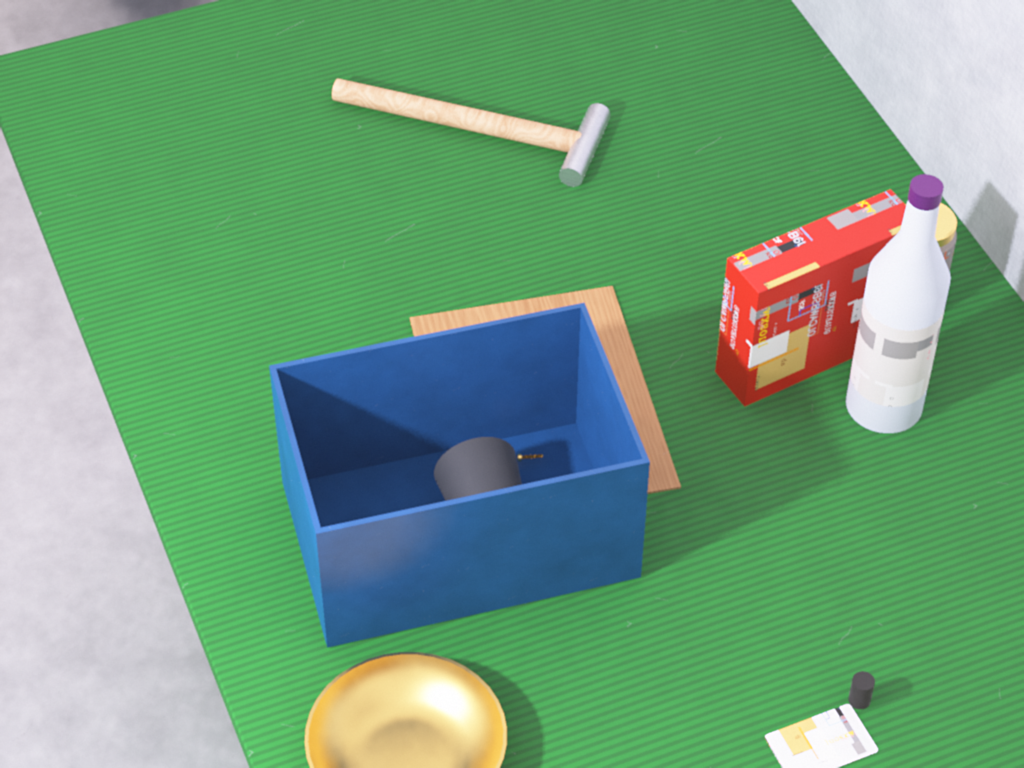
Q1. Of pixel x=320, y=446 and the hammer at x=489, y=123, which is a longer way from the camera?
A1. the hammer at x=489, y=123

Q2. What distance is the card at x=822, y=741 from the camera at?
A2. roughly 2.00m

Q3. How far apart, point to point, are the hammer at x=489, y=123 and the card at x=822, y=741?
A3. roughly 0.84m

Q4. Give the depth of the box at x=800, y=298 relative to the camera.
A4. roughly 2.18m

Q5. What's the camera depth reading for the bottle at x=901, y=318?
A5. roughly 2.12m

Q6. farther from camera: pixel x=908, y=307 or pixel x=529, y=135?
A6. pixel x=529, y=135

